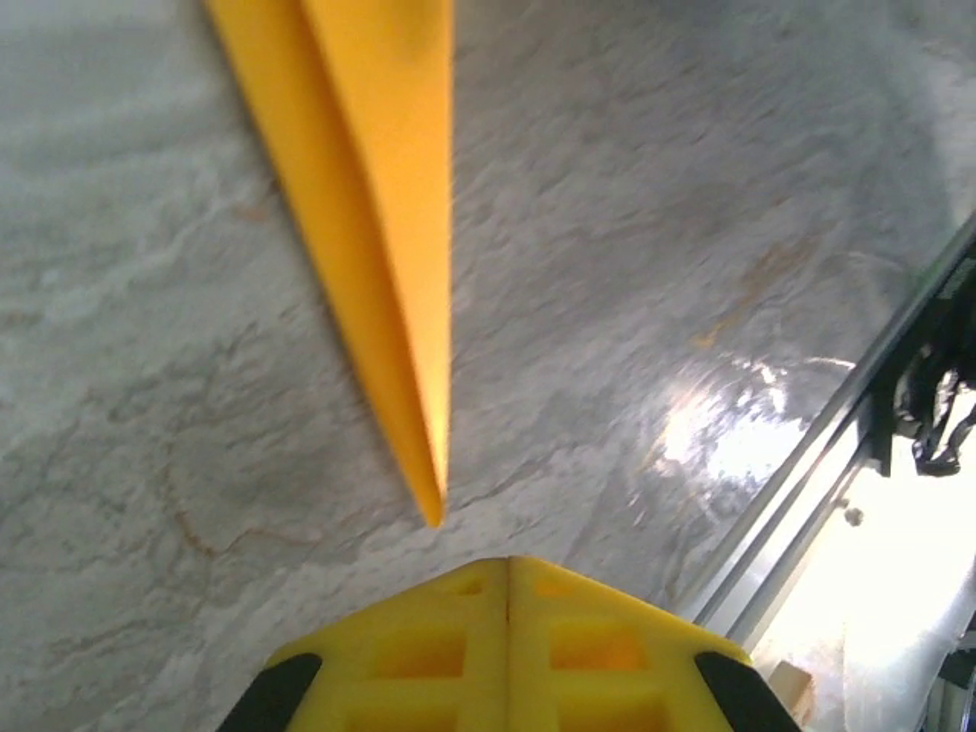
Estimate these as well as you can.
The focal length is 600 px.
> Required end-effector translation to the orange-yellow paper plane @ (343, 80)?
0.9 in to the left, 2.8 in up and 1.0 in forward, relative to the hand.
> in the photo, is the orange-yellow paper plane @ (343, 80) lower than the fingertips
No.
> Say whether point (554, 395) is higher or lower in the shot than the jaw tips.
Point (554, 395) is higher in the shot.
